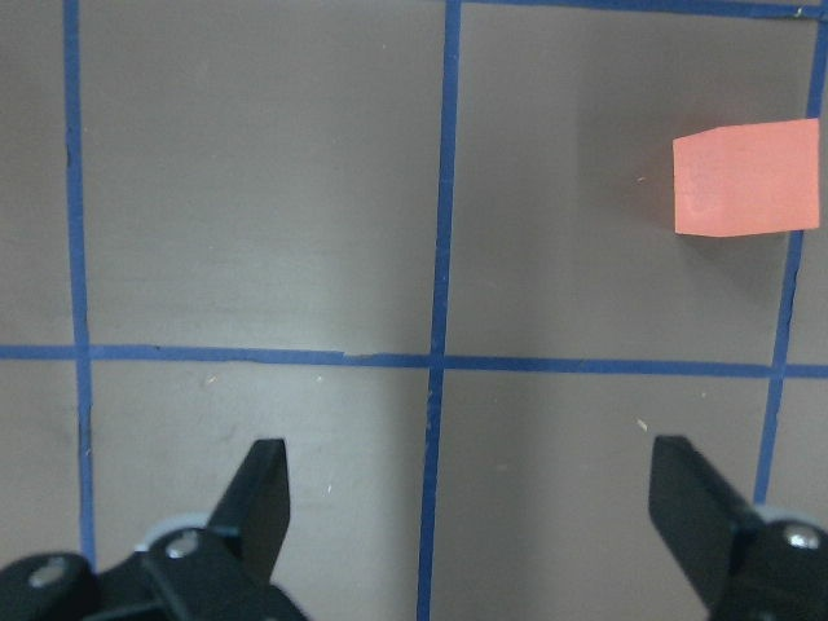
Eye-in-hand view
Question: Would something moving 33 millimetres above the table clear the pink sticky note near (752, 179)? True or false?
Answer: false

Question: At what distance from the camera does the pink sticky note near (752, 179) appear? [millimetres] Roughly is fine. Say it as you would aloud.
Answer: three hundred forty-five millimetres

